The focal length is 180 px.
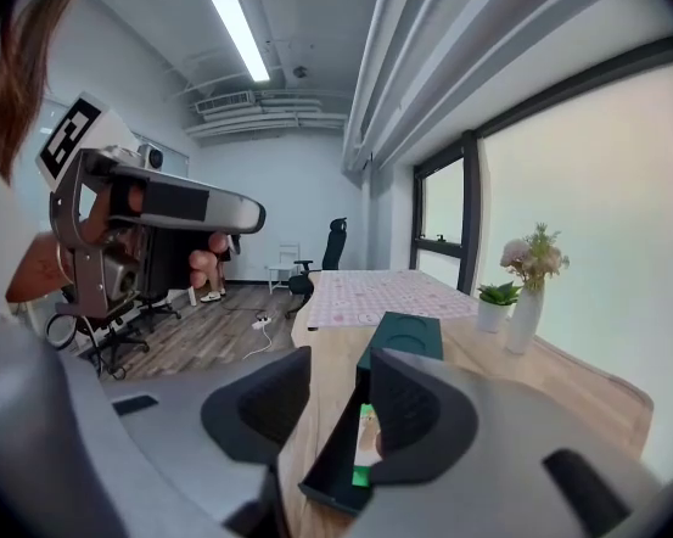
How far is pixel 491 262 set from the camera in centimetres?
101.4

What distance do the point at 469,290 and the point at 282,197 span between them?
9.377 feet

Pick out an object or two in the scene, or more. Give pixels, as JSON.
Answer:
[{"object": "drawer", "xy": [335, 474]}]

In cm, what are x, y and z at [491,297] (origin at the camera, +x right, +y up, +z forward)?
(46.7, -9.3, 45.7)

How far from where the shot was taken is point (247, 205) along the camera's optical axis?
0.113 metres

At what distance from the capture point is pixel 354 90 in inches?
80.25

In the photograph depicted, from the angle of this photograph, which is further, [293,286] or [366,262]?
[366,262]

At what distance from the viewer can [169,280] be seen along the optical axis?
0.116 meters

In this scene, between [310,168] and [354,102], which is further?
[310,168]

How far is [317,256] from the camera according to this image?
310.9 cm

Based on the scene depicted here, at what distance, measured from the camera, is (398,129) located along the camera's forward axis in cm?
142.4

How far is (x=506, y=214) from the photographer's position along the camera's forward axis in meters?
0.842

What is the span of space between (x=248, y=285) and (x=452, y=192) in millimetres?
3299

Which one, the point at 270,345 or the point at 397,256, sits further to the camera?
the point at 397,256

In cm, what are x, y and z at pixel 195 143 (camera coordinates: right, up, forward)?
(-260.3, 225.8, 244.7)

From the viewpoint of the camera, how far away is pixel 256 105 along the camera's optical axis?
199.5cm

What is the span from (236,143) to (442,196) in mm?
3352

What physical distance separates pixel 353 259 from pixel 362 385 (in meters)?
2.884
